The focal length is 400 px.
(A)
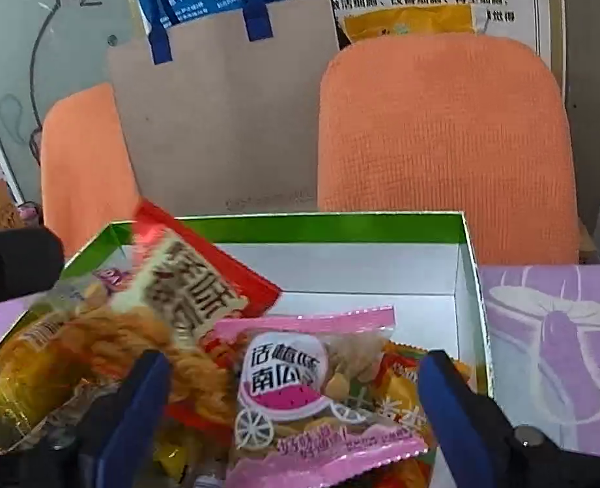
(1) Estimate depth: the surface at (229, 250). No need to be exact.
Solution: Approx. 30 centimetres
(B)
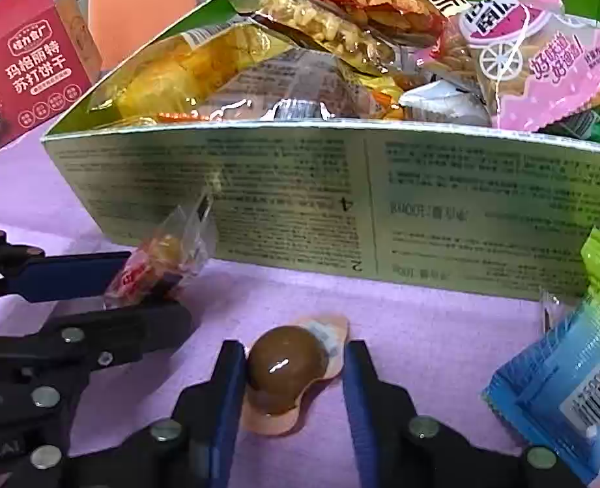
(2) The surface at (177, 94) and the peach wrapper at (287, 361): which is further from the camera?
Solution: The surface at (177, 94)
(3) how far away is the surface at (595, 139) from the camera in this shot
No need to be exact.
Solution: Approx. 12 centimetres
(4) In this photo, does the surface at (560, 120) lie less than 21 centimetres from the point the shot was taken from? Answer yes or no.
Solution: Yes
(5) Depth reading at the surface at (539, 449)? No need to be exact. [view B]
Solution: Approx. 6 centimetres
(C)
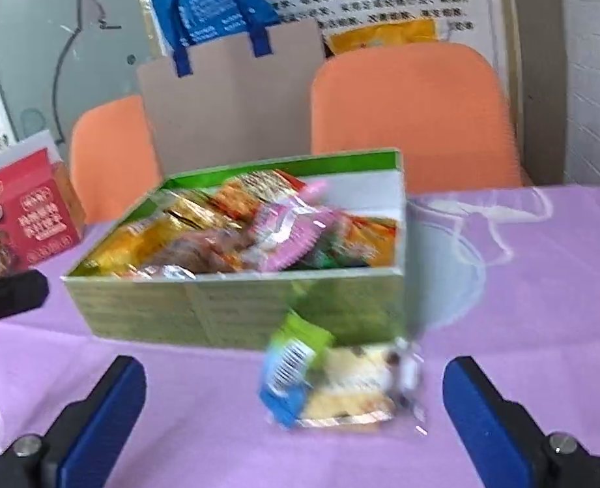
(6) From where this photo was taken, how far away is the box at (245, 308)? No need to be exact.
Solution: Approx. 26 centimetres
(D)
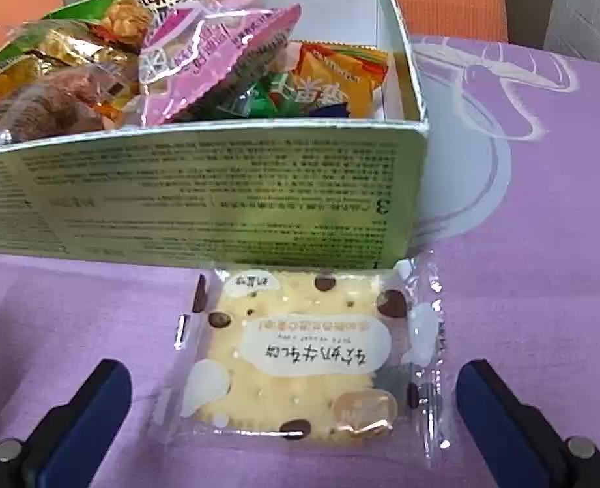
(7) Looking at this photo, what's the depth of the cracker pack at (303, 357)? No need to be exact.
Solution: Approx. 12 centimetres
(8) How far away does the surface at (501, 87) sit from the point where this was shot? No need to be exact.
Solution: Approx. 23 centimetres
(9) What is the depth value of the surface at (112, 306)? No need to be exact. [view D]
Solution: Approx. 15 centimetres
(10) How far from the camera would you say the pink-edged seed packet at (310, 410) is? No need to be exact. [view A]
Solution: Approx. 14 centimetres
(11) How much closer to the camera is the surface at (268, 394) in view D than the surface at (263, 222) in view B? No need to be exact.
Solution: 3 centimetres
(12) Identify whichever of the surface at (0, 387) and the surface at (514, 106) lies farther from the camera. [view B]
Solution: The surface at (514, 106)
